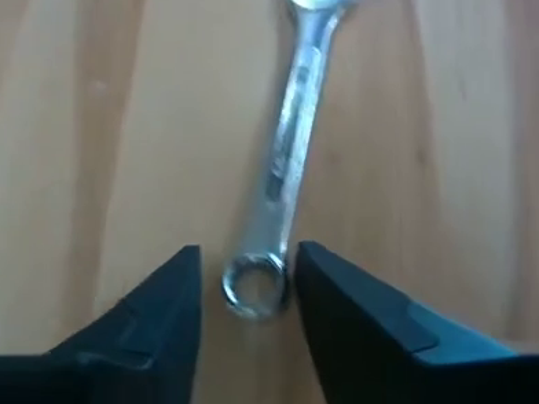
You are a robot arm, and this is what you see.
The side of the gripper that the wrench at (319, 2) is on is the right.
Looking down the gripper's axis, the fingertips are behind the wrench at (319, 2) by 1 in.
